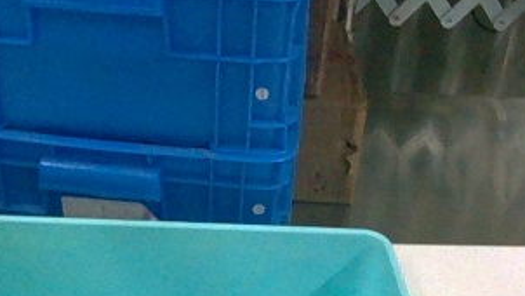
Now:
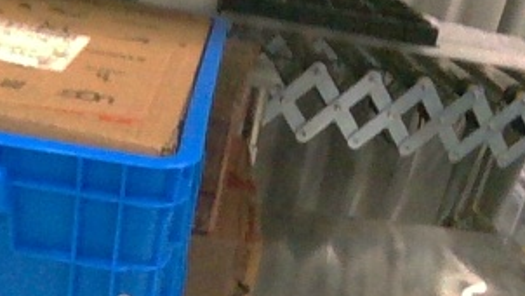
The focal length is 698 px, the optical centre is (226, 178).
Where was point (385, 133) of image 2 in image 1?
[478, 10]
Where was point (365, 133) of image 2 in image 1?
[458, 11]
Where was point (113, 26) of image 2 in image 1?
out of view
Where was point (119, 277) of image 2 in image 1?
[257, 69]
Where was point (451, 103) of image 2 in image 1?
out of view
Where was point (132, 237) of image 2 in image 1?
[267, 32]
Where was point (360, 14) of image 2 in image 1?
out of view
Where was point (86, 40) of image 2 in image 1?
out of view
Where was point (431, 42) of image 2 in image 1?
out of view
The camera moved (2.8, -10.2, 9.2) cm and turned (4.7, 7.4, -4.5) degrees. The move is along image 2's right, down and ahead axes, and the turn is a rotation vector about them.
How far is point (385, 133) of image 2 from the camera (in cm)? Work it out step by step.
In image 1: (478, 10)
Lens distortion: small
With the camera's turn undone = (478, 10) rotated by (-4.7, -7.4, 4.5) degrees = (387, 90)
Parallax in y = 90 - 133 = -43 px
Pixels from centre = 90 - 178 = -88 px
Depth = (focal length · move down - pixels from centre · move ahead) / parallax = (698 · (-10.2) - (-88) · 9.2) / (-43) = (-7119.6 - (-809.6)) / (-43) = -6310 / (-43) = 146.7 cm
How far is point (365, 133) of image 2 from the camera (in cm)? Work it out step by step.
In image 1: (458, 11)
Lens distortion: small
With the camera's turn undone = (458, 11) rotated by (-4.7, -7.4, 4.5) degrees = (368, 89)
Parallax in y = 89 - 133 = -44 px
Pixels from centre = 89 - 178 = -89 px
Depth = (focal length · move down - pixels from centre · move ahead) / parallax = (698 · (-10.2) - (-89) · 9.2) / (-44) = (-7119.6 - (-818.8)) / (-44) = -6300.8 / (-44) = 143.2 cm
